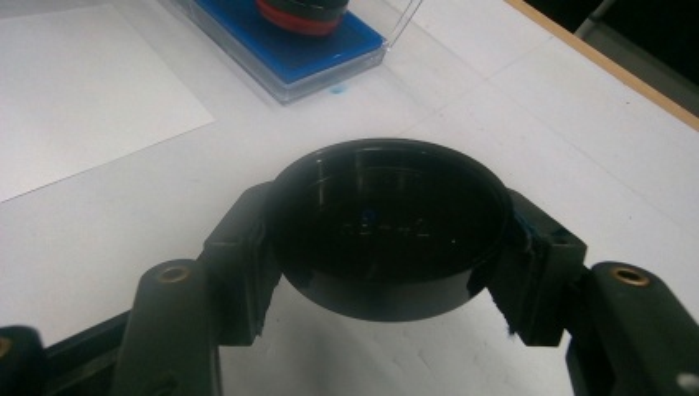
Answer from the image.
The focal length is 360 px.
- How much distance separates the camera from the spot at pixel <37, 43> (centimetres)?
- 17.1 cm.
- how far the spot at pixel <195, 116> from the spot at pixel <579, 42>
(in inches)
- 17.7 in.
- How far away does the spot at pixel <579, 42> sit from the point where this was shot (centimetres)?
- 41.9 cm.
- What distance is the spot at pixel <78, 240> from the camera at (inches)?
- 5.0 in.
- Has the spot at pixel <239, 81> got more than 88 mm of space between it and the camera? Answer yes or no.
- Yes.
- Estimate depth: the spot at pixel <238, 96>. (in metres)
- 0.188 m.
